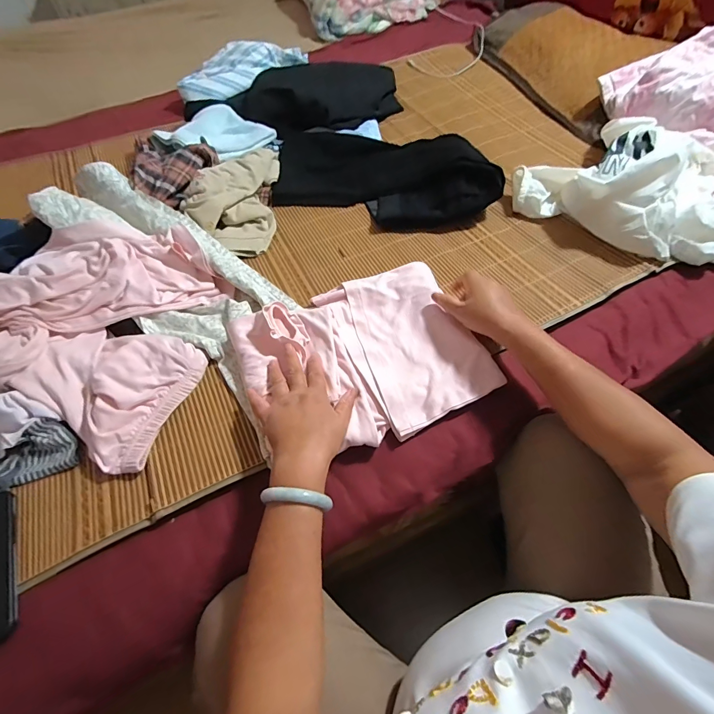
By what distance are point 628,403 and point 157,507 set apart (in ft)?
1.775

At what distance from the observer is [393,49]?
1.185 m

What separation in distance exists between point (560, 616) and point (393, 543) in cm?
33.9

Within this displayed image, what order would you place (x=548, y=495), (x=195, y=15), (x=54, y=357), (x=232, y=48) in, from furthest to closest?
(x=195, y=15) → (x=232, y=48) → (x=54, y=357) → (x=548, y=495)

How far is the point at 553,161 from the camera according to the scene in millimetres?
807

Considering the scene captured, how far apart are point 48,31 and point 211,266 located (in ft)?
5.200

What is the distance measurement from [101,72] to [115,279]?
1103mm

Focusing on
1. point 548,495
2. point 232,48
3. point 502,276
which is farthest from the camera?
point 232,48

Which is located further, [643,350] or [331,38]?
[331,38]

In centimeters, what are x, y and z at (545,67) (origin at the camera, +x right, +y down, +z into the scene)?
(48.3, -74.1, 95.2)

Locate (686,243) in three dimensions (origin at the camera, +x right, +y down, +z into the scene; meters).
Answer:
(0.515, -0.177, 0.580)

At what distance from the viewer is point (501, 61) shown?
1.032m

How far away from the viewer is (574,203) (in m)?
0.675

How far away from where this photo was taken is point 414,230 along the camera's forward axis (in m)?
0.713

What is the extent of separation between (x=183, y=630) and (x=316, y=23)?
5.310 ft

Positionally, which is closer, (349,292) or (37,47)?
(349,292)

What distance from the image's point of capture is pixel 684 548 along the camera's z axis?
0.912 ft

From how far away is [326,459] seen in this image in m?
0.405

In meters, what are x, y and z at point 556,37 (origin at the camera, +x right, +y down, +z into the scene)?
(0.509, -0.813, 0.947)

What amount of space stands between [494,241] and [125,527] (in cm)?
71.5

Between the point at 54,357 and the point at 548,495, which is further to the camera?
the point at 54,357

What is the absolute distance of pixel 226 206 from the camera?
0.690 metres

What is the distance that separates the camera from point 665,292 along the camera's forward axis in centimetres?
57.9
